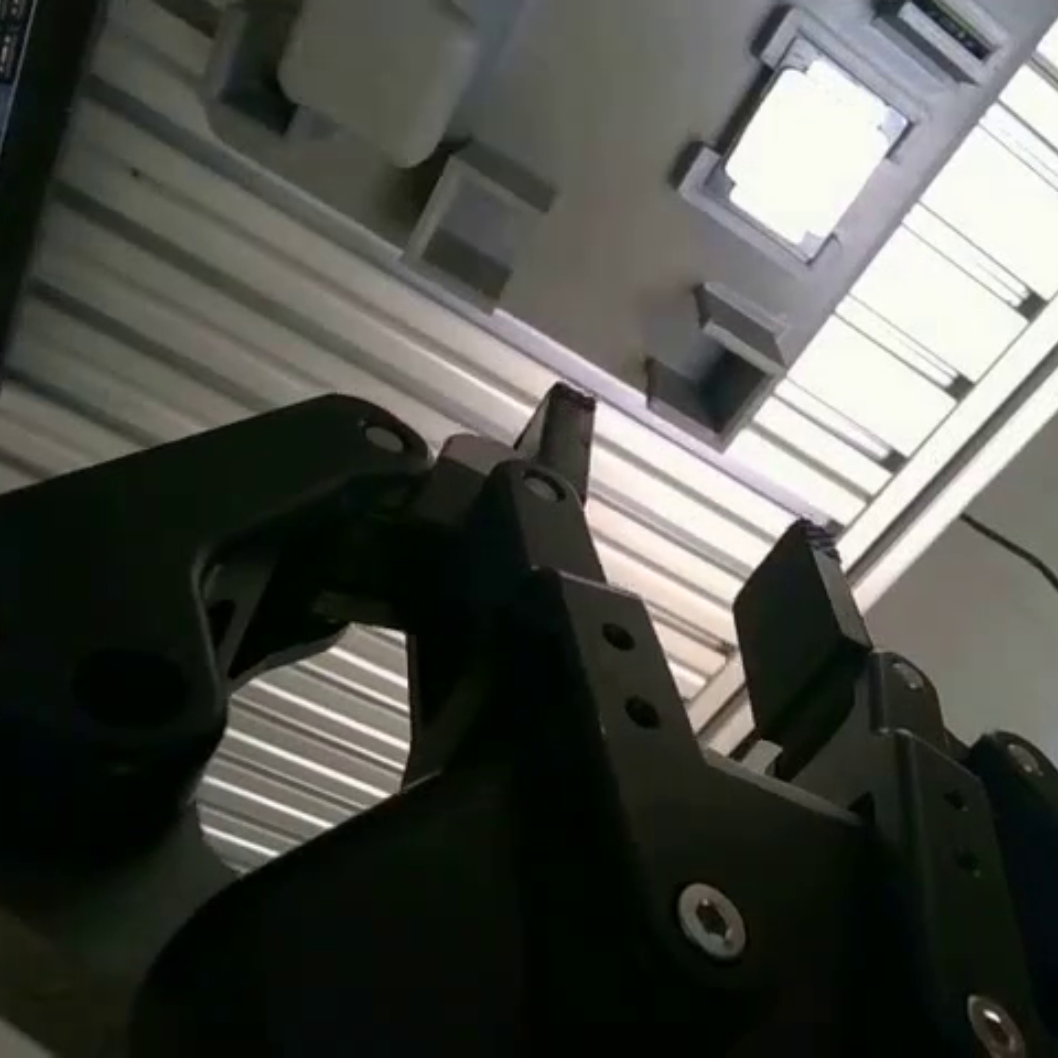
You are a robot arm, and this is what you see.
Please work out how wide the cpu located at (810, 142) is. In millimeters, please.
~43 millimeters
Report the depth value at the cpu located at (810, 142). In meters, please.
~0.279 meters
